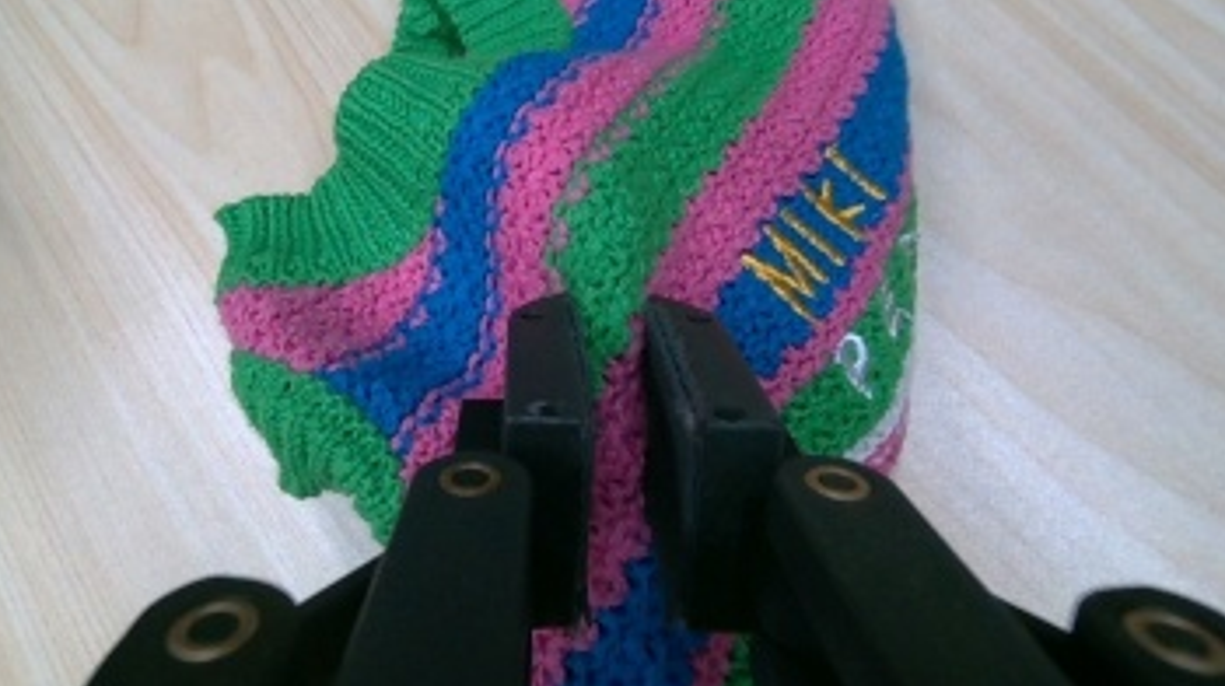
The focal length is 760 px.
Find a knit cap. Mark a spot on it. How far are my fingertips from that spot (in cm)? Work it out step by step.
Where the fingertips would meet: pixel (591, 345), depth ≈ 11.2 cm
Knit cap: pixel (621, 124), depth ≈ 11.7 cm
Ahead = object depth - fingertip depth = 11.7 - 11.2 = 0.5 cm
Right of the fingertips ≈ 0.5 cm
Down from the fingertips ≈ -3.4 cm
Total distance = √(ahead² + right² + down²) = √(0.5² + 0.5² + (-3.4)²) = 3.5 cm
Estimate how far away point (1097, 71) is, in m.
0.158
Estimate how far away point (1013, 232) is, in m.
0.154
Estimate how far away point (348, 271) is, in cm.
13.9
